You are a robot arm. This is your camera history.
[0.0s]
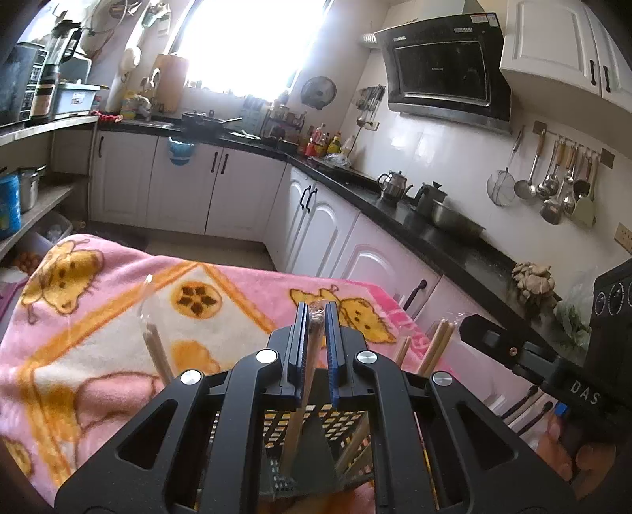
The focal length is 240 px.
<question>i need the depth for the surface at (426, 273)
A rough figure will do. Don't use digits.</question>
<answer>Fifty-eight centimetres</answer>
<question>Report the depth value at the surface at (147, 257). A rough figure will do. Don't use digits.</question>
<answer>Forty centimetres</answer>
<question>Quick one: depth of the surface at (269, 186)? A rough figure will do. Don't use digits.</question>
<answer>One hundred forty-nine centimetres</answer>
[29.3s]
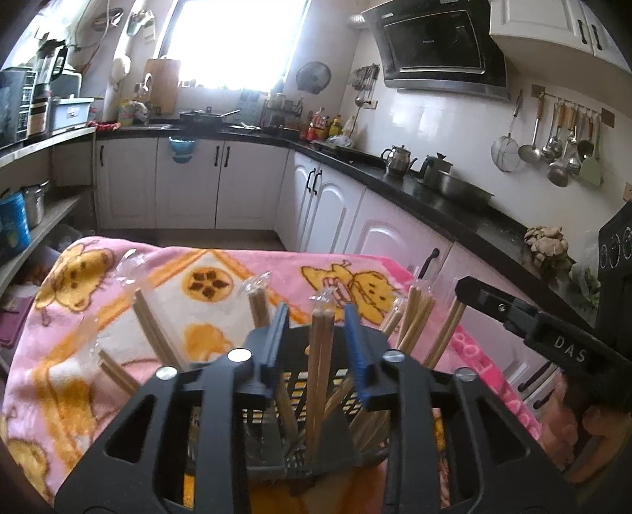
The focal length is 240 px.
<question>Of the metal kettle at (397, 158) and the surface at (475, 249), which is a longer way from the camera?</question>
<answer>The metal kettle at (397, 158)</answer>
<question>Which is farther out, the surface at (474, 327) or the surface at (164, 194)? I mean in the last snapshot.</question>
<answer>The surface at (164, 194)</answer>
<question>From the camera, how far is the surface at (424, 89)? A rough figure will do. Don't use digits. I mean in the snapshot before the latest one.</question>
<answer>One hundred six centimetres</answer>
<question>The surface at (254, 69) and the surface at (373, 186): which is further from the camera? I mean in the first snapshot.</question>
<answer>The surface at (254, 69)</answer>
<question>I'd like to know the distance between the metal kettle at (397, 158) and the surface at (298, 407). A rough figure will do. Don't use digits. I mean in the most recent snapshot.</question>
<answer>One hundred four centimetres</answer>
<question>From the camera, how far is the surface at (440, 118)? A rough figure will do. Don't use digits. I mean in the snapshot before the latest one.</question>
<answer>One hundred eleven centimetres</answer>
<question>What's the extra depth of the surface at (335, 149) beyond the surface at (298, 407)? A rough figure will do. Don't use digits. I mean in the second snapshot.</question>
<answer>Ninety-one centimetres</answer>
